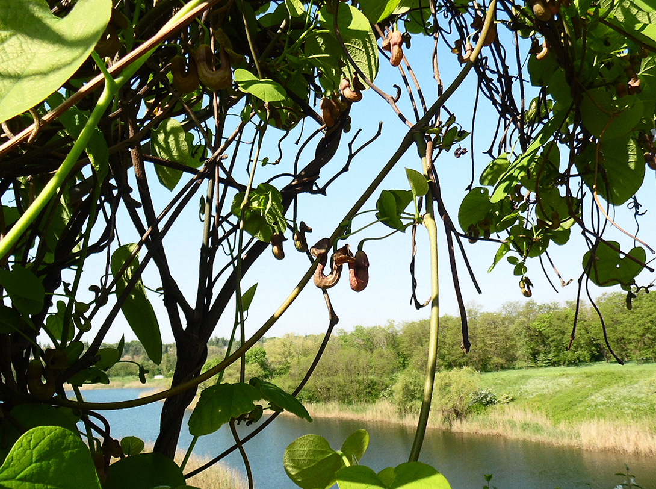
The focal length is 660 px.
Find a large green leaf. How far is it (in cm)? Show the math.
Pixel: (138, 305)
Opposite edges: (118, 248), (157, 364)
Size in the image = √((157 - 118)² + (364 - 248)²) = 122 px
Real size ≈ 11.0 cm
Depth = focal length · real size / size in the image = 660 · 11.0 / 122 = 59.5 cm
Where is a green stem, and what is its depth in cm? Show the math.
Pixel: (432, 322)
Opposite edges: (416, 459), (424, 144)
Size in the image = √((424 - 416)² + (459 - 144)²) = 315 px
Real size ≈ 20.2 cm
Depth = focal length · real size / size in the image = 660 · 20.2 / 315 = 42.3 cm
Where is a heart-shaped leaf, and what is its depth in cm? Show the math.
Pixel: (221, 406)
Opposite edges: (189, 426), (254, 387)
Size in the image = √((254 - 189)² + (426 - 387)²) = 76 px
Real size ≈ 5.4 cm
Depth = focal length · real size / size in the image = 660 · 5.4 / 76 = 46.9 cm
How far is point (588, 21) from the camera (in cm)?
65.2
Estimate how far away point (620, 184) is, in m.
0.724
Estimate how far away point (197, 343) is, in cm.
56.1
